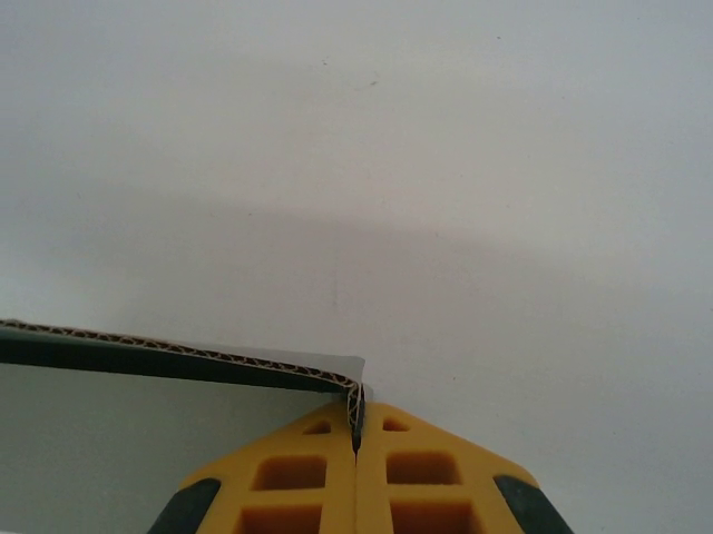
1. I want the one farther from the camera, the card seen at (x=167, y=434) or the surface at (x=538, y=183). Tell me briefly.
The more distant is the surface at (x=538, y=183).
2. What distance separates the surface at (x=399, y=315) from the camera? Tell me briefly.
The surface at (x=399, y=315) sits about 0.220 meters away.
3. depth of the surface at (x=133, y=328)
Tell me briefly.
Maybe 0.221 meters.
